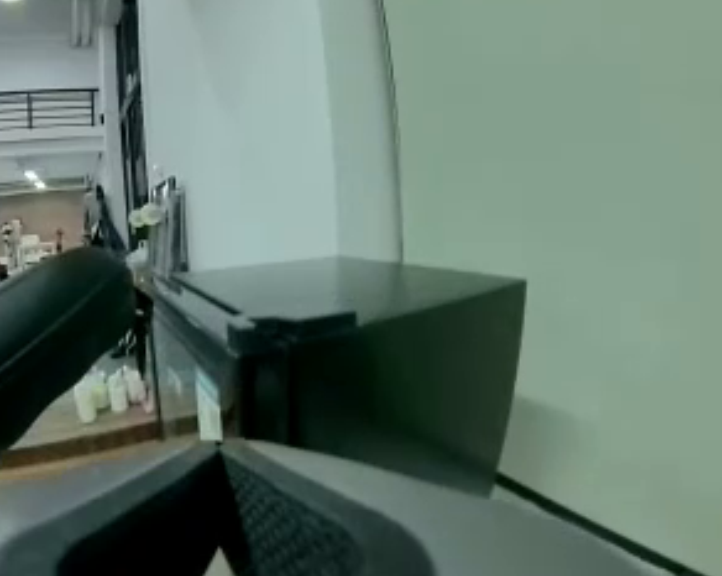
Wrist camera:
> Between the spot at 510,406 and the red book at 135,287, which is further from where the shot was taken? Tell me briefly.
The camera can't see the red book from here.
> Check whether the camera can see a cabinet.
yes
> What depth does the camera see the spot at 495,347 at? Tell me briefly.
It's about 47.4 centimetres away.
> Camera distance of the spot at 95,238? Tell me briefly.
Roughly 480.8 centimetres.
